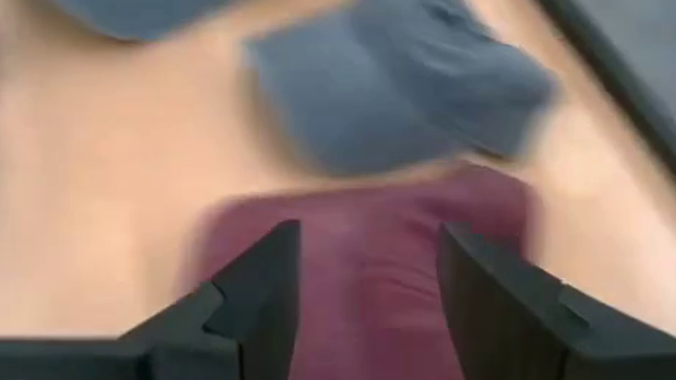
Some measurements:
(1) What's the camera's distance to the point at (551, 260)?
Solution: The camera is 31.4 cm from the point at (551, 260).
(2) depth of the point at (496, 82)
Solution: Roughly 31.2 cm from the viewpoint.
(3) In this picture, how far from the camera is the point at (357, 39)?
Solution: 30.9 cm from the camera.
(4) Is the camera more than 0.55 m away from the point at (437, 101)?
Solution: no
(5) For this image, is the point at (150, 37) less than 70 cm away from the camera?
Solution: yes
